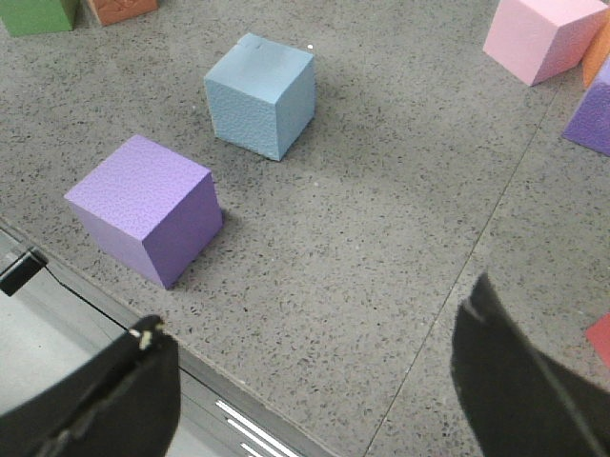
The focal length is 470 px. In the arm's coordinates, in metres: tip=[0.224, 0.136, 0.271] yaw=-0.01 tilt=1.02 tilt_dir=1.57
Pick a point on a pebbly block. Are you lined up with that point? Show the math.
Pebbly block: at (260, 89)
Where the gripper would land if lowered vertically: below the picture
Error right in the picture ≈ -0.033 m
Error up in the picture ≈ 0.225 m
Picture right, in the arm's axes = (cos(yaw), sin(yaw)) = (cos(-0.01), sin(-0.01)) = (1.000, -0.010)
Picture up, in the arm's axes = (-sin(yaw), cos(yaw)) = (0.010, 1.000)
Move = error right × picture right + error up × picture up = -0.033 × (1.000, -0.010) + 0.225 × (0.010, 1.000) = (-0.031, 0.225) m
Goal = tip + move = (0.224, 0.136) + (-0.031, 0.225) = (0.193, 0.361) m
Distance to move = √((-0.031)² + 0.225²) = 0.227 m
Lined up (within 0.02 m)? 0.227 ≥ 0.02, so no
